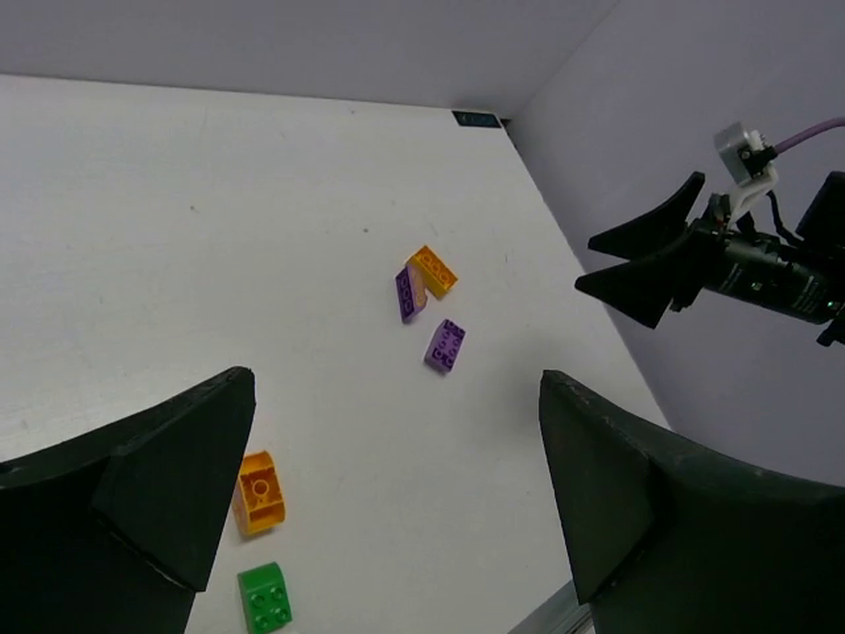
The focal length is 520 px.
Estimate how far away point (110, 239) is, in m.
0.49
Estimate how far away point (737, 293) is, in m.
0.45
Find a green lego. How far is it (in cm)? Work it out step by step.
Position in the image: (266, 597)
Opposite edges: (243, 604), (286, 594)
Apparent span = sqrt((286 - 243)^2 + (604 - 594)^2) = 44 px
Real span ≈ 3.4 cm
Depth = focal length * real span / apparent span = 520 * 3.4 / 44 = 40.2 cm
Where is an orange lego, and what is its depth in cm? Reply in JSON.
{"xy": [259, 492], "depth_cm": 43.5}
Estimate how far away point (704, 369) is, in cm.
80.9
